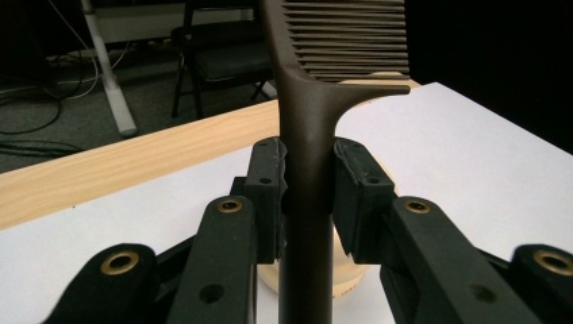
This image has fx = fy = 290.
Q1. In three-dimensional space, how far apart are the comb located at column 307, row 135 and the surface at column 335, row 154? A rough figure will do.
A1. 11 mm

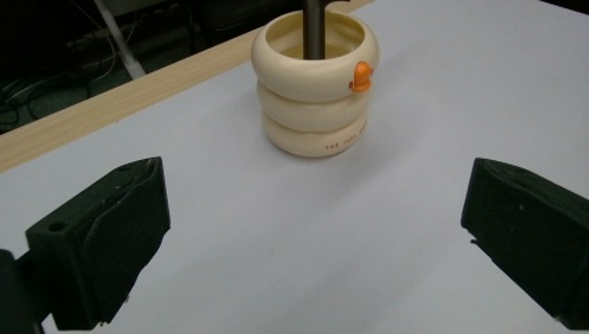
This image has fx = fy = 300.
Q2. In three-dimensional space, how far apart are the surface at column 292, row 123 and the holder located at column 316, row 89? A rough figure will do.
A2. 41 mm

